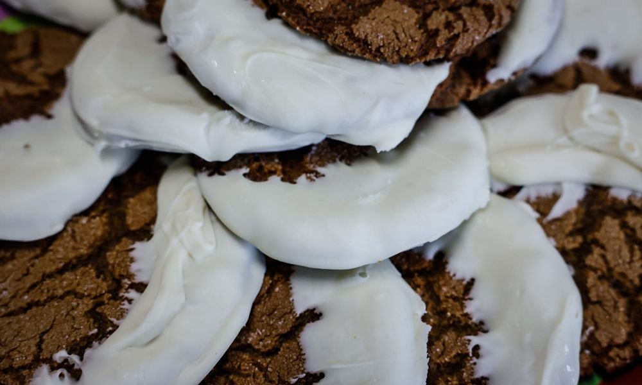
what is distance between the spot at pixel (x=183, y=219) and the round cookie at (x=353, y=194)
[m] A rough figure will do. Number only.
0.04
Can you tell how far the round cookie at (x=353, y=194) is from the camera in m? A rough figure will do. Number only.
0.23
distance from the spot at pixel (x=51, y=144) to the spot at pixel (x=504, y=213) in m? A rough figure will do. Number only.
0.13
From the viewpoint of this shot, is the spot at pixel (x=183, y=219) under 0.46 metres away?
yes
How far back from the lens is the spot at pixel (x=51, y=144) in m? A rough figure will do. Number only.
0.25
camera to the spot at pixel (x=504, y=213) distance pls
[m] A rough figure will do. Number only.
0.25
